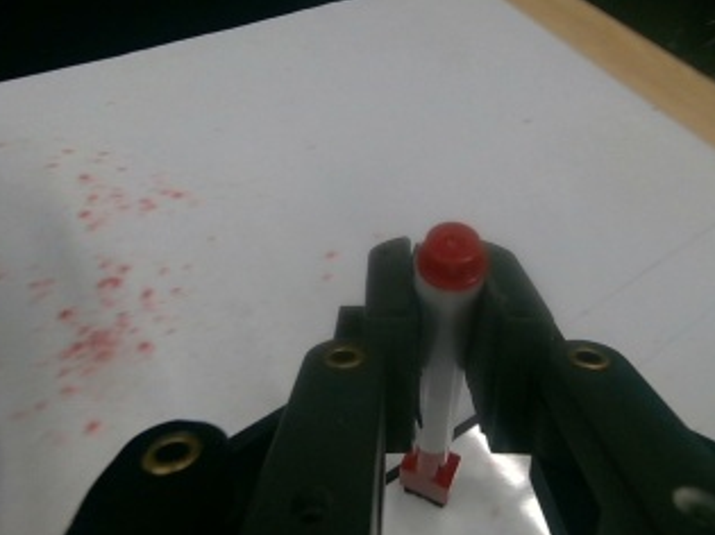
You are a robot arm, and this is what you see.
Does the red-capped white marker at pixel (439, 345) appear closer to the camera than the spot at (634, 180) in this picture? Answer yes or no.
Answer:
Yes.
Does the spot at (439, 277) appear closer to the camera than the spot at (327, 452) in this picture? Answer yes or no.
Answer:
No.
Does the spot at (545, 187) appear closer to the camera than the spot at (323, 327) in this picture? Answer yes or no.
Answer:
No.
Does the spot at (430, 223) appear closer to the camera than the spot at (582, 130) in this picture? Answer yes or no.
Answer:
Yes.
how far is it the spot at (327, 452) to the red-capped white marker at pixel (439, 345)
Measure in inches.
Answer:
1.7
